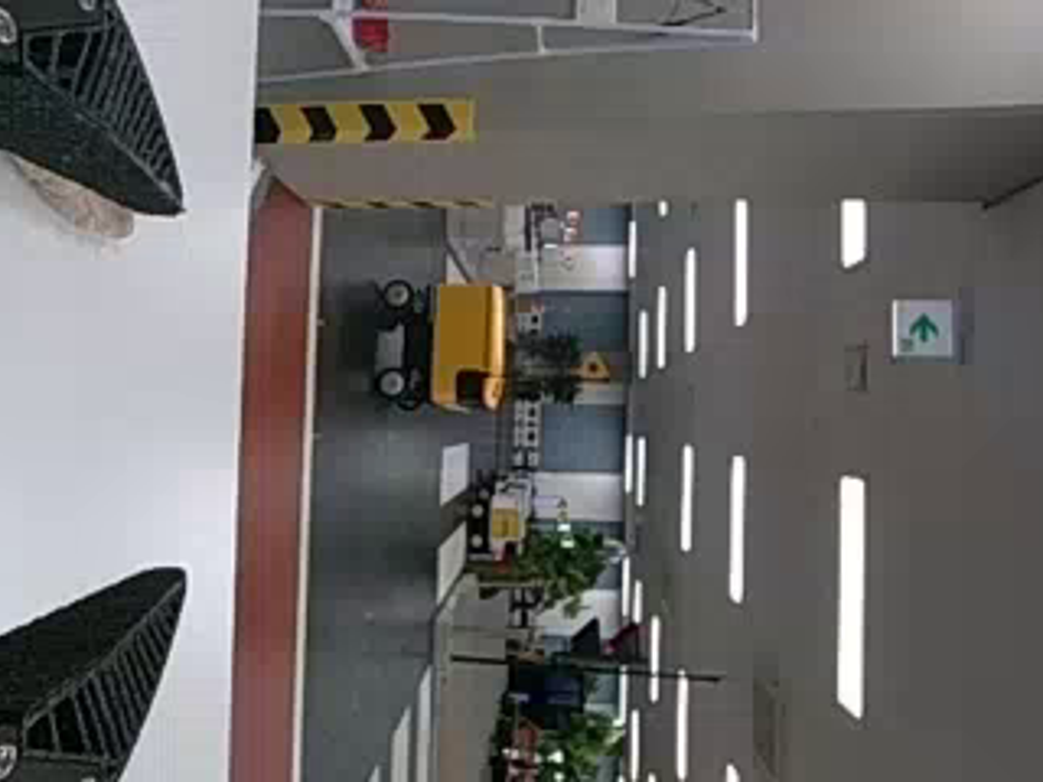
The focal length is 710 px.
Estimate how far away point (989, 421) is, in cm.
267.0
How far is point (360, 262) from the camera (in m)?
3.90
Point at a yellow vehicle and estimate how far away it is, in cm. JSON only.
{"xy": [441, 330], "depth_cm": 420.1}
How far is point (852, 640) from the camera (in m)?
3.79
